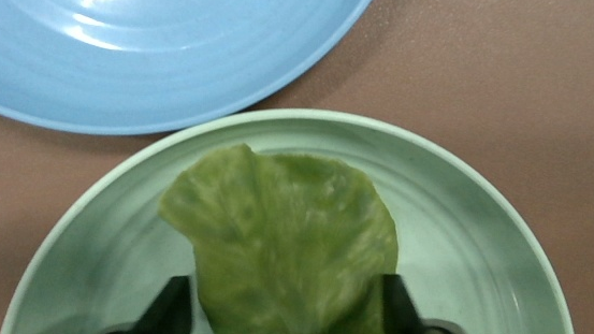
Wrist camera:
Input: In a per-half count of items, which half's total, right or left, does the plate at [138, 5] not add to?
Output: right
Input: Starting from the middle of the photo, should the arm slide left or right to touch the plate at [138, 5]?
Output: left
